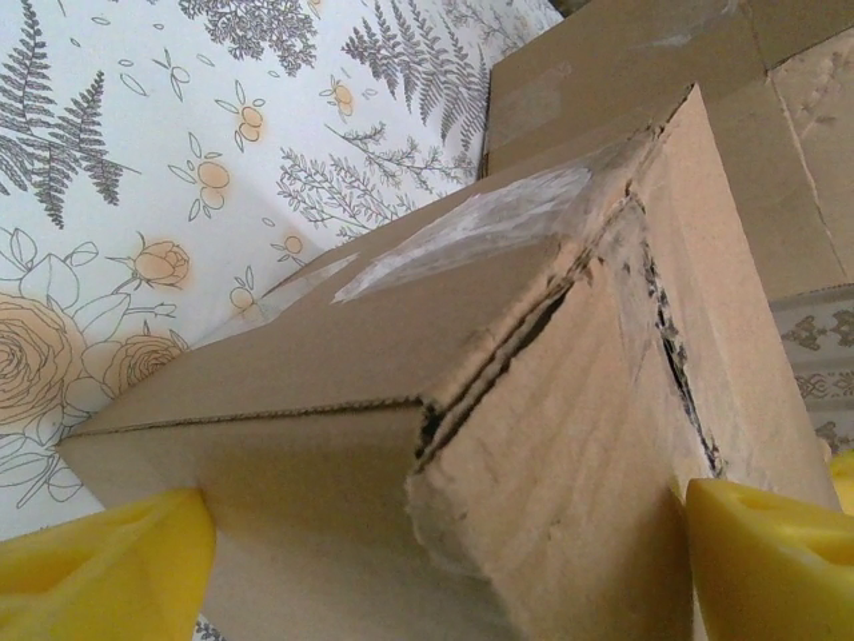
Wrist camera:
fingertip distance (the box at pixel (451,450))	5 cm
